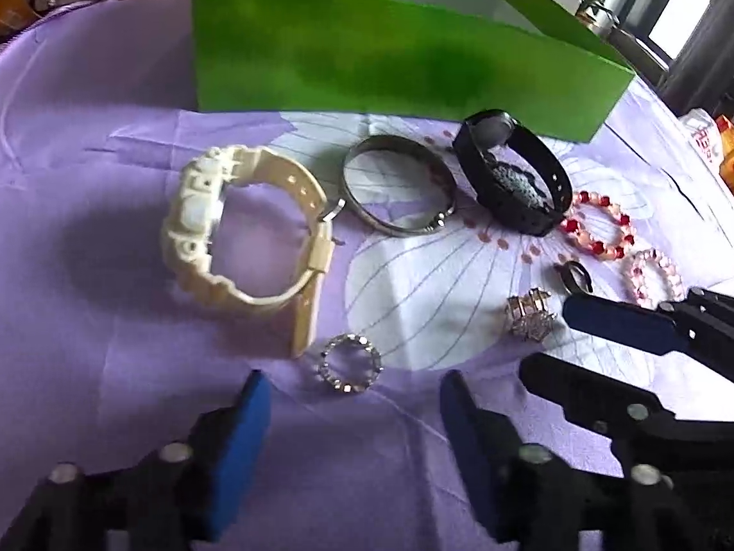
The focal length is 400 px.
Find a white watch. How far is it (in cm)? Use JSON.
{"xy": [187, 230], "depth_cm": 11.5}
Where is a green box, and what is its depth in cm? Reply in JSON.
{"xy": [301, 18], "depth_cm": 15.4}
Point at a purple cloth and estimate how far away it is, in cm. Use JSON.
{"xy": [27, 331], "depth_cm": 11.5}
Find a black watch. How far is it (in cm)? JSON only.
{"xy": [505, 187], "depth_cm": 17.5}
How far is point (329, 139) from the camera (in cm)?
19.6
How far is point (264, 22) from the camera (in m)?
0.15
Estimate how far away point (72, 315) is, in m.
0.12
